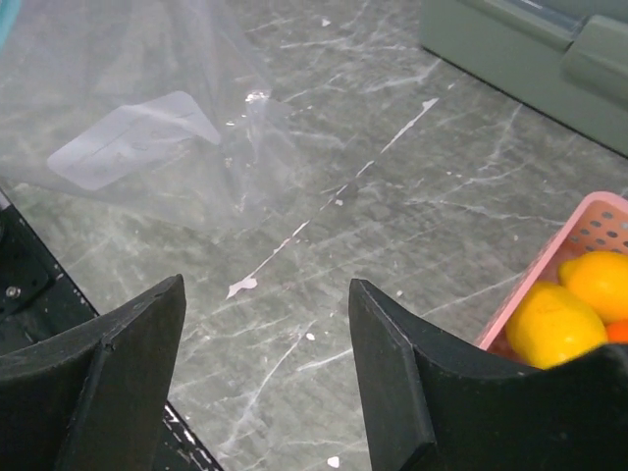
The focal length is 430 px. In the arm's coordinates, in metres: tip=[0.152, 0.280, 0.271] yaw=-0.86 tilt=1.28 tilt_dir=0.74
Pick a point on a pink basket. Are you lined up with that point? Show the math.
Pink basket: pixel (609, 225)
Spot straight below the gripper: (309, 368)
Offset right in the image ≈ 0.258 m
Offset up in the image ≈ 0.105 m
Image right, in the arm's axes = (cos(yaw), sin(yaw)) = (cos(-0.86), sin(-0.86)) = (0.652, -0.758)
Image up, in the arm's axes = (-sin(yaw), cos(yaw)) = (0.758, 0.652)
Move = offset right * image right + offset up * image up = 0.258 * (0.652, -0.758) + 0.105 * (0.758, 0.652) = (0.248, -0.127) m
Target = tip + move = (0.152, 0.280) + (0.248, -0.127) = (0.400, 0.153) m
Length of the move = sqrt(0.248^2 + (-0.127)^2) = 0.279 m
Lined up (within 0.02 m)? 0.279 >= 0.02, so no
